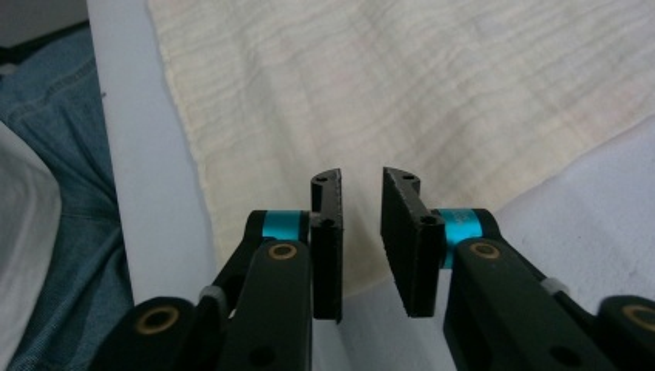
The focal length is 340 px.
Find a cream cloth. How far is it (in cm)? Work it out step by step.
Location: (462, 91)
Edge pixels: (190, 146), (593, 146)
Apparent span = 593 - 190 = 403 px
Actual span ~ 16.4 cm
Distance = focal length * actual span / apparent span = 340 * 16.4 / 403 = 13.8 cm
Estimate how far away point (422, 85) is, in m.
0.147
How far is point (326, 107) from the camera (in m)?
0.149
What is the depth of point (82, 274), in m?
0.227
